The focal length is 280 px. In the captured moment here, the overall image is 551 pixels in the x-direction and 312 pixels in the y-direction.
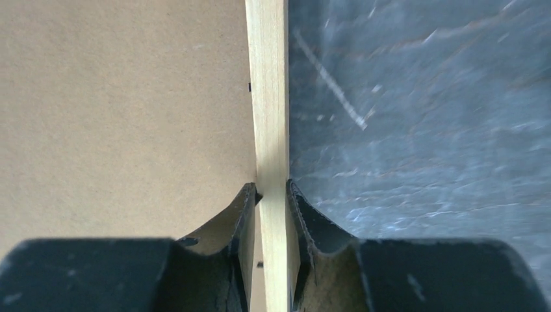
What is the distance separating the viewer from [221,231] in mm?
82

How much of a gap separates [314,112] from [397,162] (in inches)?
2.51

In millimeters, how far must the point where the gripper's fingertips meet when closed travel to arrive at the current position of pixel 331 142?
53

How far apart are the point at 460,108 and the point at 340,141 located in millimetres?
69

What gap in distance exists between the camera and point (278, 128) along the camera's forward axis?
0.452ft

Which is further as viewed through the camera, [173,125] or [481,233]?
[481,233]

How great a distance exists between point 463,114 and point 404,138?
34mm

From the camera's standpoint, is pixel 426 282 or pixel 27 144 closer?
pixel 426 282

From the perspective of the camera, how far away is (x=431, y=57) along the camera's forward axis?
5.83 inches

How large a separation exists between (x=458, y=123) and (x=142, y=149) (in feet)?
0.63

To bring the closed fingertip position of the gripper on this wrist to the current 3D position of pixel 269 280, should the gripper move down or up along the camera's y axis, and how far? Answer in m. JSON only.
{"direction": "down", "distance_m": 0.071}

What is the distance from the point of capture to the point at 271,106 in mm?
135

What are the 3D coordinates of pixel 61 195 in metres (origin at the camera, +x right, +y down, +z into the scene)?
(-0.151, 0.027, 0.197)

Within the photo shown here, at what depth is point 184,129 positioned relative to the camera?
0.541ft

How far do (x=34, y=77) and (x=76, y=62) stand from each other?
0.102ft

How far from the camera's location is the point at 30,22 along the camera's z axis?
0.15 m

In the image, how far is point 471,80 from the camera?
0.498 feet

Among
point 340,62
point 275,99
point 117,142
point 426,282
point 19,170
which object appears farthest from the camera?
point 19,170

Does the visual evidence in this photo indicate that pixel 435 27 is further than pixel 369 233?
No

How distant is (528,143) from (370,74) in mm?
106

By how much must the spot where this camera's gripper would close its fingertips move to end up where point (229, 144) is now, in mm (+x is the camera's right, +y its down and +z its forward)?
(-24, -24, 13)

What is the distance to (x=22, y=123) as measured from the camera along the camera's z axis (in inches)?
7.07

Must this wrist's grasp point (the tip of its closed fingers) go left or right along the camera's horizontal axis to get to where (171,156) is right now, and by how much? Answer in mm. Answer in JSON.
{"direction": "left", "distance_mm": 62}

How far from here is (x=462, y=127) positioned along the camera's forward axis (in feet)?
0.54

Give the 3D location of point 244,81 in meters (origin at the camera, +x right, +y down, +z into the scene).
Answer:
(-0.016, -0.040, 0.149)

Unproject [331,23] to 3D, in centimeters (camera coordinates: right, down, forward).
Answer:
(3.0, -6.9, 14.5)

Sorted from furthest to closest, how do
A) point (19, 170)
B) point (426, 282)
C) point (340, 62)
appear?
1. point (19, 170)
2. point (340, 62)
3. point (426, 282)
